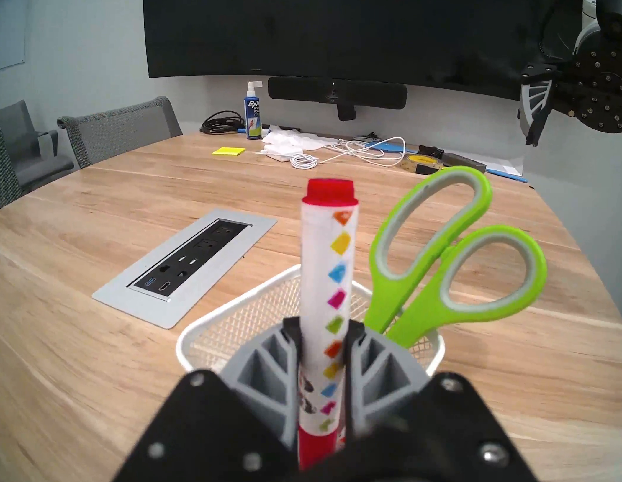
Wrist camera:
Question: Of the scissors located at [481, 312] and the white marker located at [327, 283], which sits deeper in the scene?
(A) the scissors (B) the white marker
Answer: (A) the scissors

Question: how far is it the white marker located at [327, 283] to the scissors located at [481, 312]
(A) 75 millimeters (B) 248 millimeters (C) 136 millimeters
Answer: (A) 75 millimeters

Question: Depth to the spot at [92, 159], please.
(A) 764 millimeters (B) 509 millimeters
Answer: (A) 764 millimeters

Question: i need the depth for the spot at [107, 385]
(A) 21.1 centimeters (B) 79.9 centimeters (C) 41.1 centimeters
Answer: (A) 21.1 centimeters

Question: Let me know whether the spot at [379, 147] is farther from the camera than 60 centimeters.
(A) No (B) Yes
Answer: (B) Yes

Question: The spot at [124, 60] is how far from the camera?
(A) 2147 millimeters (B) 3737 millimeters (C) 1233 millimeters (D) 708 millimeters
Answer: (C) 1233 millimeters

